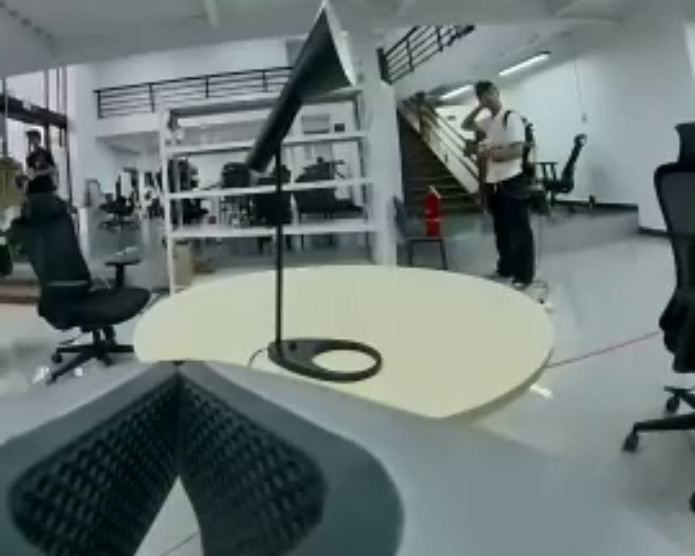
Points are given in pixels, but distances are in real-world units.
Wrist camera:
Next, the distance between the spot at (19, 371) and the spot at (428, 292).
I get 258 cm.
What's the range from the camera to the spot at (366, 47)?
Maybe 375 cm.
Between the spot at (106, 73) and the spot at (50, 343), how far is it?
They're about 475 cm apart.
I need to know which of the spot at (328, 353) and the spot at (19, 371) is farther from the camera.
My answer is the spot at (19, 371).
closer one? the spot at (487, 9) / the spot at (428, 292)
Going with the spot at (428, 292).
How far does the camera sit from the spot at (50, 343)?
It's about 249 cm away.
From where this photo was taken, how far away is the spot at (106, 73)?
Close to 478 cm.
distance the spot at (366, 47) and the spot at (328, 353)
Approximately 385 cm.
